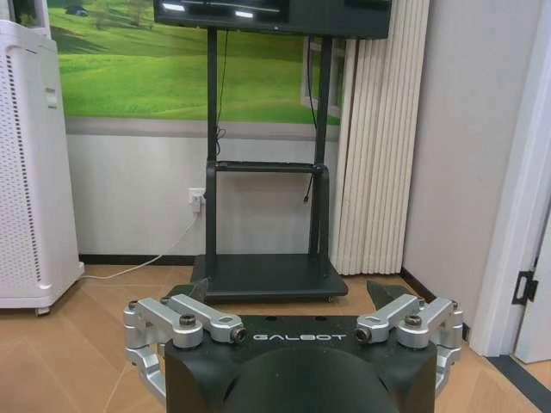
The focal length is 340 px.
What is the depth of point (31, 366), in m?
1.053
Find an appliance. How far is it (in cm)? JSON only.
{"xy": [40, 266], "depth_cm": 124.4}
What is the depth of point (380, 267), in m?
1.765
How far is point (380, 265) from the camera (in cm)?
176.2
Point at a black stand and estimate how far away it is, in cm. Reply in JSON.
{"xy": [238, 275], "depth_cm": 155.8}
